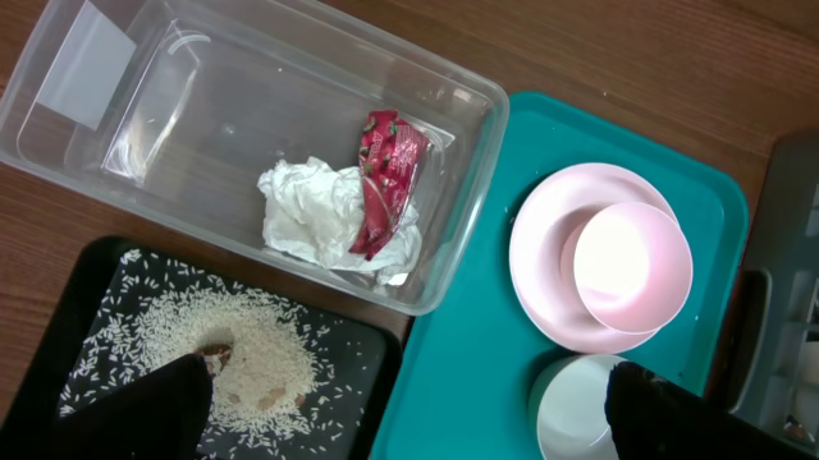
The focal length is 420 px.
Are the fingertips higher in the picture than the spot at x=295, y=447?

Yep.

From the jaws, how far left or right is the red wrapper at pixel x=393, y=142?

15 mm left.

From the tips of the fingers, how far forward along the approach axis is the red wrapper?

~286 mm.

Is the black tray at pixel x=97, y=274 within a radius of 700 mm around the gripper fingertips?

Yep.

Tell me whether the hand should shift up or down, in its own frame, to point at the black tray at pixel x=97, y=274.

Down.

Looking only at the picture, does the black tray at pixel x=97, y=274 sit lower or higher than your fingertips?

Higher.

